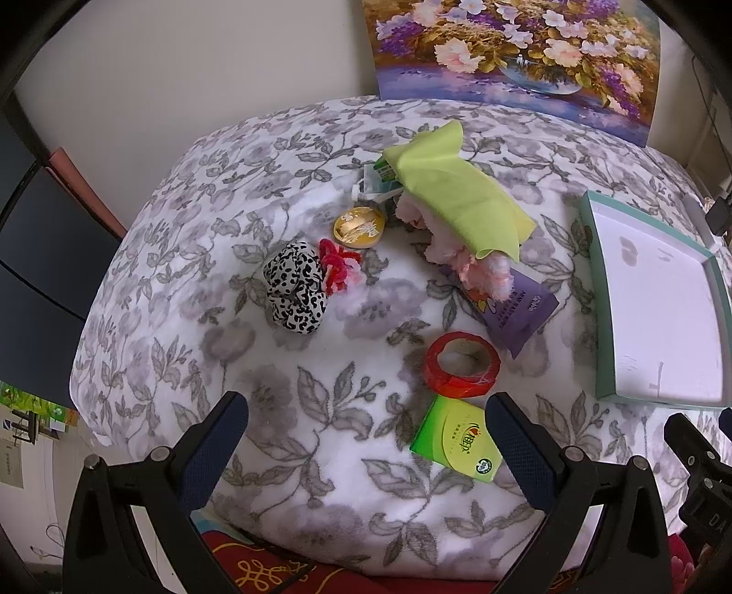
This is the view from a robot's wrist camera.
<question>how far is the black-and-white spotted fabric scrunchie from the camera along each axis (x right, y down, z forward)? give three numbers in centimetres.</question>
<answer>(-5.7, -1.7, 23.0)</answer>
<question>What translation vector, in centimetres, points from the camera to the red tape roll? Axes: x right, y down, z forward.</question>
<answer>(5.9, 4.8, 17.6)</answer>
